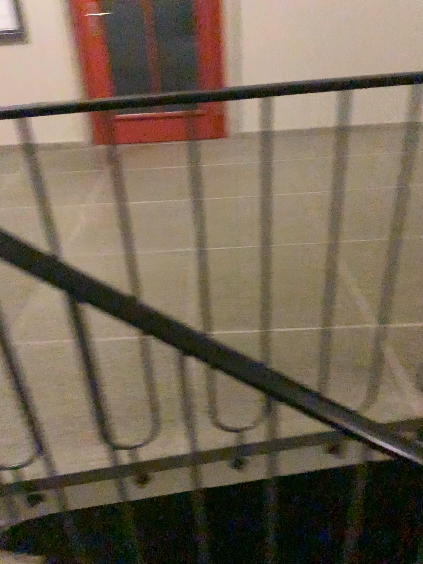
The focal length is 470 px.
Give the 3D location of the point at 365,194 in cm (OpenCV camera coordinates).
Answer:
(95, -50, 285)

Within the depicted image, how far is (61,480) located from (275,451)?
549 mm

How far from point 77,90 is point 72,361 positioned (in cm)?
302

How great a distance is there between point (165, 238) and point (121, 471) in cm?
138

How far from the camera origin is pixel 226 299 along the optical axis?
6.21 feet

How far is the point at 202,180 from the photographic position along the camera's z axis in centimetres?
320

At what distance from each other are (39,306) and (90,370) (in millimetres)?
448

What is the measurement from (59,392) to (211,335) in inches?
21.3

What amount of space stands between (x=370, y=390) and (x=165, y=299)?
0.85 meters

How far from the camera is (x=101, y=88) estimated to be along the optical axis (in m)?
3.89

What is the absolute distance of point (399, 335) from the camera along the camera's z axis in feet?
5.39

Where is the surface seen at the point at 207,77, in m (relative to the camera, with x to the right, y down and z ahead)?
(-0.03, -1.63, 3.82)

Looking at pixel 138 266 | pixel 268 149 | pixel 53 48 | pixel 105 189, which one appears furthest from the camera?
pixel 53 48

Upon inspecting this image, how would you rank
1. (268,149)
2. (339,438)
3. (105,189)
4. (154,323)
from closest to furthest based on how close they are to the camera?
1. (154,323)
2. (339,438)
3. (105,189)
4. (268,149)

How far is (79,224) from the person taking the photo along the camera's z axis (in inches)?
104

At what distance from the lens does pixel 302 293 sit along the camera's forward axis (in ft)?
6.34

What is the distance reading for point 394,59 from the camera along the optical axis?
3.67 meters

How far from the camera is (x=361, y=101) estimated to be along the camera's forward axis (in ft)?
13.9

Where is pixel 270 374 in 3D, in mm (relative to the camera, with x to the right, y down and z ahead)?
(92, 150, 712)

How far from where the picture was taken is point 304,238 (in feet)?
7.85

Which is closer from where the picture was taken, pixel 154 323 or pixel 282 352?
pixel 154 323

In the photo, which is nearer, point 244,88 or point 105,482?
point 244,88

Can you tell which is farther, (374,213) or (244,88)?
(374,213)
